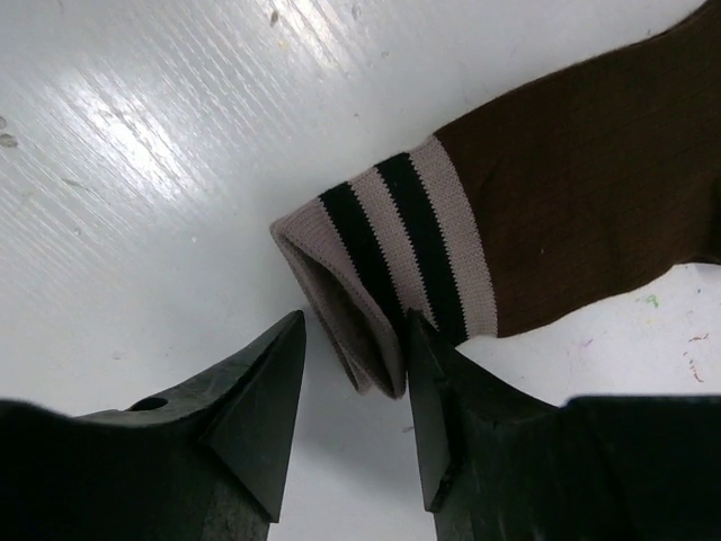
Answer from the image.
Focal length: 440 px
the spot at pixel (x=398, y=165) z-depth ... 14 centimetres
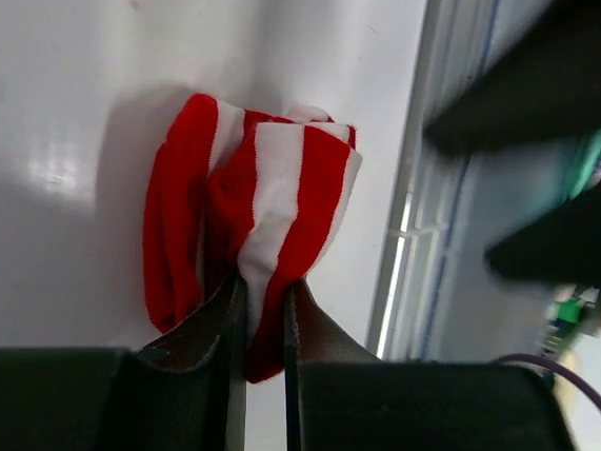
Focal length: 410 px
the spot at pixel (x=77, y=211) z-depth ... 11 centimetres
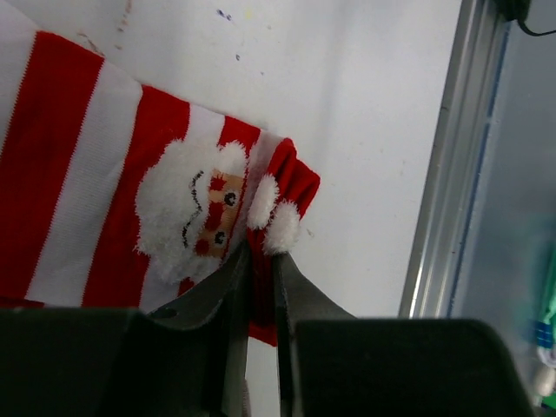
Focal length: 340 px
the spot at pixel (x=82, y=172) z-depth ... 10 centimetres
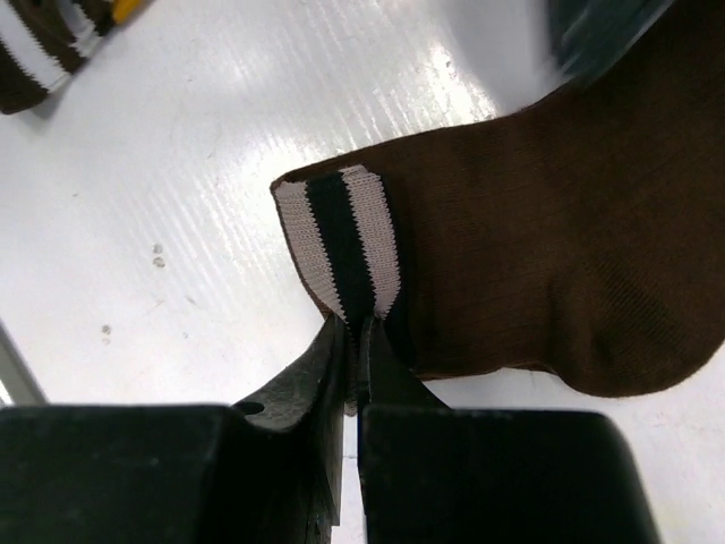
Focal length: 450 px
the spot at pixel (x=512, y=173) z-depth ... 14 centimetres
